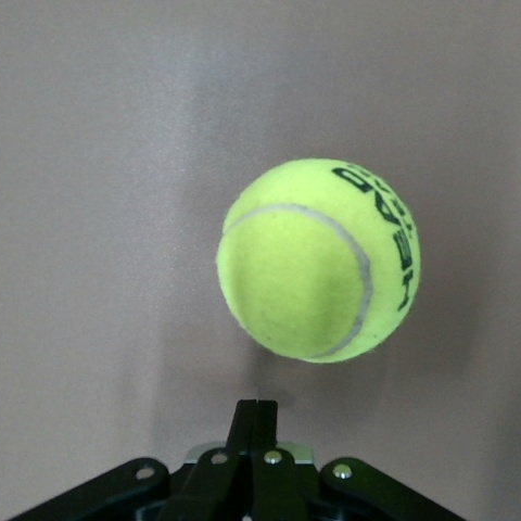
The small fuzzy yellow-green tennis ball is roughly 0.06 m across.
